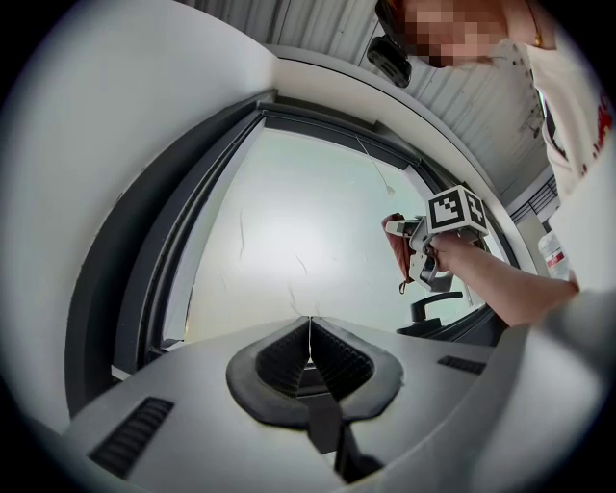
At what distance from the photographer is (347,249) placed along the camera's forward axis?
0.949 feet

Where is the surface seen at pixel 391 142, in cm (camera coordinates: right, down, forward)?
(39.5, -49.6, 55.8)

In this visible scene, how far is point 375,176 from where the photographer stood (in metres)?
0.52

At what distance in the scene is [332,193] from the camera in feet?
1.24

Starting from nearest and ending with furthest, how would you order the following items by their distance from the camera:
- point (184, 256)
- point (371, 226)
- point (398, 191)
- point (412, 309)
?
point (184, 256)
point (412, 309)
point (371, 226)
point (398, 191)

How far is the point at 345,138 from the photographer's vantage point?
552mm

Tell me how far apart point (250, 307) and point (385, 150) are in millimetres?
813

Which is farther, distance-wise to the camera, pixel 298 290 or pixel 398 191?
pixel 398 191

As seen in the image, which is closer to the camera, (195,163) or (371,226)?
(195,163)

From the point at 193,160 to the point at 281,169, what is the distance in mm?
231

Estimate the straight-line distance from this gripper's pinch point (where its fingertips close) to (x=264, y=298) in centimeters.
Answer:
12.1

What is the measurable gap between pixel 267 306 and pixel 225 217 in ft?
0.60

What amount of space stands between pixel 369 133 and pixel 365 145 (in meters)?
0.06

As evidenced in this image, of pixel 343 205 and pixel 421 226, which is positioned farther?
pixel 343 205

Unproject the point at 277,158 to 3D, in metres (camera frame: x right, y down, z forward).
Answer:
(-0.098, -0.267, 0.405)

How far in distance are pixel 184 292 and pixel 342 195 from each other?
397 mm

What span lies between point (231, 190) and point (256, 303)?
0.25 metres

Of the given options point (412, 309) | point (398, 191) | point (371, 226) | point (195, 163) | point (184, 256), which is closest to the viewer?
point (184, 256)

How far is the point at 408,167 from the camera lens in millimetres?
664

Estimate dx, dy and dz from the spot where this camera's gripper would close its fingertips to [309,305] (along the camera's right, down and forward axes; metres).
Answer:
(-0.008, 0.041, 0.103)

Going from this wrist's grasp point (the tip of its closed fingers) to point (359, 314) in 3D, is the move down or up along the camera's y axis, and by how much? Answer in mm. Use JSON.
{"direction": "down", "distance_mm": 65}

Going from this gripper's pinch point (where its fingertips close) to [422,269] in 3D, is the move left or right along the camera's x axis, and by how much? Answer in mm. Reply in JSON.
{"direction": "right", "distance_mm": 183}

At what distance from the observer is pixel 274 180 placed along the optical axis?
34.4cm

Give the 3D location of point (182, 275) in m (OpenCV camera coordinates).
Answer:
(-0.165, 0.041, 0.152)

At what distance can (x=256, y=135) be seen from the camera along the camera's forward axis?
421mm

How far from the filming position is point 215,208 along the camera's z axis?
0.776 ft

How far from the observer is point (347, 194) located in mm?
394
